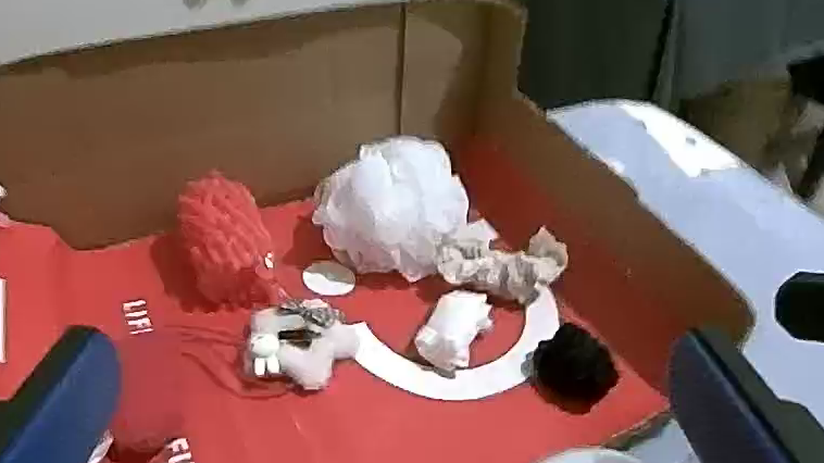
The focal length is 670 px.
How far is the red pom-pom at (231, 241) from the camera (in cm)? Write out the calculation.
Real size ≈ 4.8 cm
Endpoints: (187, 256), (266, 230)
Size in the image = √((266 − 187)² + (256 − 230)²) = 83 px
Depth = focal length × real size / size in the image = 670 × 4.8 / 83 = 38.7 cm
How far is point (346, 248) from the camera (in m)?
0.395
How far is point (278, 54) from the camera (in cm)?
40.0
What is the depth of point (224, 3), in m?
1.294
